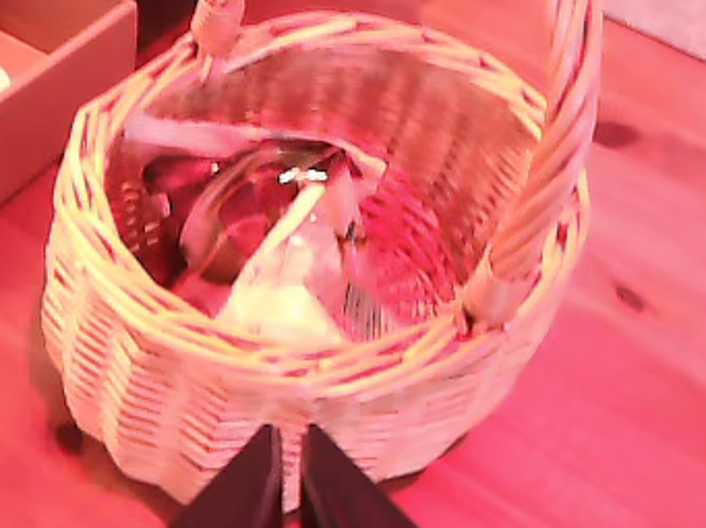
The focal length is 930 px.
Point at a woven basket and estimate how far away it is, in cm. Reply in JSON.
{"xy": [479, 212], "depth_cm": 45.8}
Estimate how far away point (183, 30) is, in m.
0.598
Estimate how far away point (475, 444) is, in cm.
42.7
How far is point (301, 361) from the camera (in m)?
0.297
